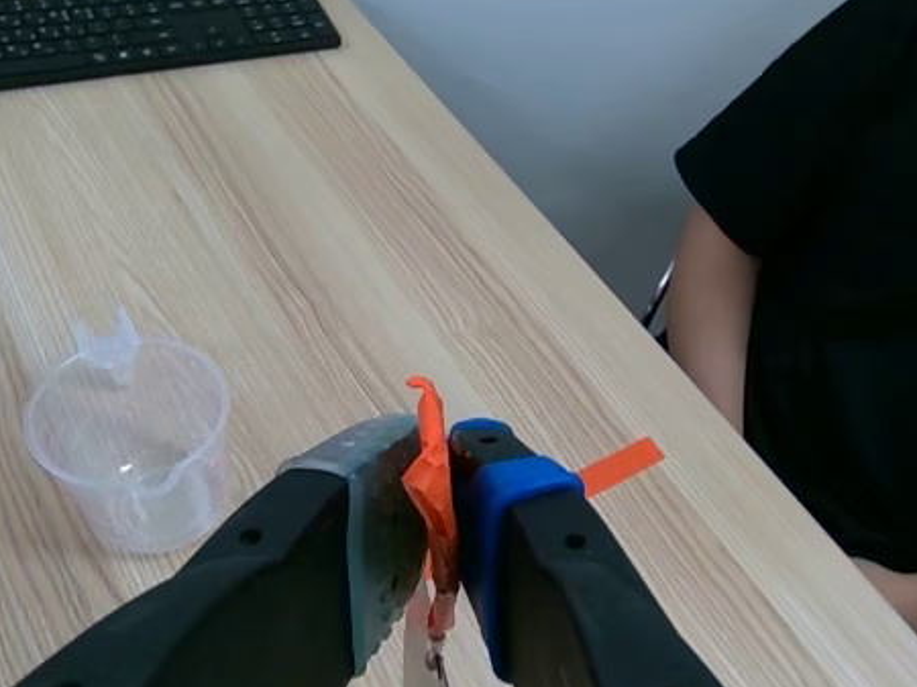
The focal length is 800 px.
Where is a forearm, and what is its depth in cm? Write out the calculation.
Pixel: (712, 300)
Edges: (670, 314), (749, 321)
Size in pixels = sqrt((749 - 670)^2 + (321 - 314)^2) = 79 px
Actual size ≈ 7.3 cm
Depth = focal length * actual size / size in pixels = 800 * 7.3 / 79 = 73.9 cm
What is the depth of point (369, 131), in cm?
67.9
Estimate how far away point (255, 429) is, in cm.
49.3
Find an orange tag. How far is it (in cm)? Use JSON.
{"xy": [426, 480], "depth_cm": 11.3}
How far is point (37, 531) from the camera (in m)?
0.43
